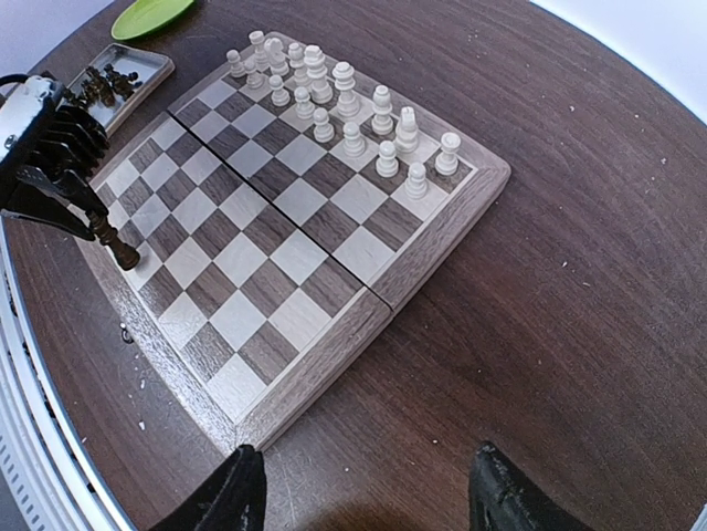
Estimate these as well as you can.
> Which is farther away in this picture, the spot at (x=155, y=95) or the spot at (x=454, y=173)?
The spot at (x=155, y=95) is further.
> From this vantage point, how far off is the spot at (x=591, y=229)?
Roughly 265 mm.
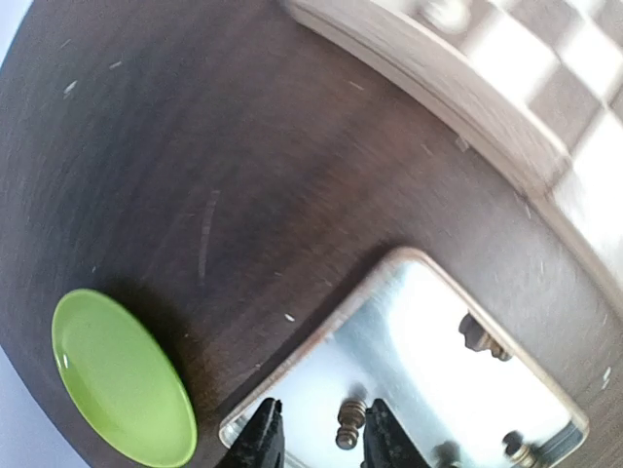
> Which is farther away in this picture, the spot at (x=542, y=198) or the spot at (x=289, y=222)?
The spot at (x=289, y=222) is further.
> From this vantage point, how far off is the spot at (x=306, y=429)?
Roughly 179 mm.
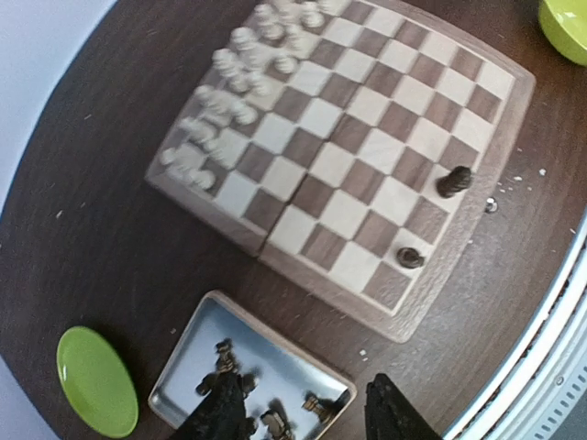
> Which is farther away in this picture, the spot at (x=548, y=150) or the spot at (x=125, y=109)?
The spot at (x=125, y=109) is further.
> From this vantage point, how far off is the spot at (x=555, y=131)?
Roughly 235 mm.
